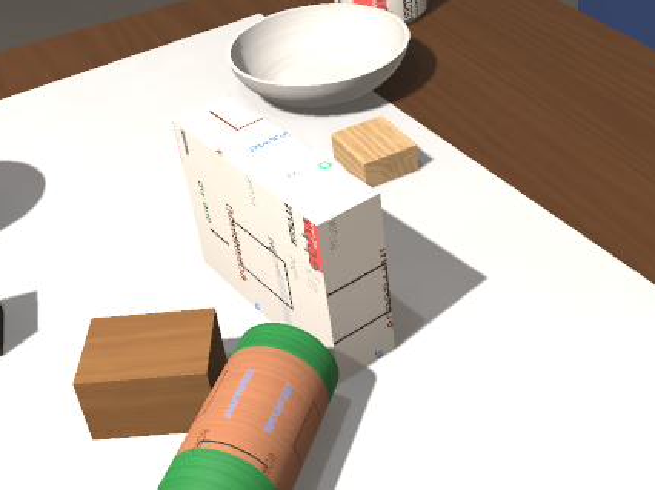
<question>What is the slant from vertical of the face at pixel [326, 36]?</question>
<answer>46 deg.</answer>
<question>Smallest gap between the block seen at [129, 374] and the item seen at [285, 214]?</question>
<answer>3.2 cm.</answer>
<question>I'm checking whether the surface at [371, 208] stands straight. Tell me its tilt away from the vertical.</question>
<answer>1 deg.</answer>
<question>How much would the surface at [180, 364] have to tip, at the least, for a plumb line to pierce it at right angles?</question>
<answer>0 deg.</answer>
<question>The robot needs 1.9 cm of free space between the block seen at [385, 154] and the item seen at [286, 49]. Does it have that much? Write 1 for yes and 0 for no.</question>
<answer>1</answer>
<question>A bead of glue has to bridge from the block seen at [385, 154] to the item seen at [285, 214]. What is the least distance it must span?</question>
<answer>7.4 cm.</answer>
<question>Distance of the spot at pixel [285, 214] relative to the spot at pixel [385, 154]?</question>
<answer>16.4 cm.</answer>
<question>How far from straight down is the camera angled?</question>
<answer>53 deg.</answer>
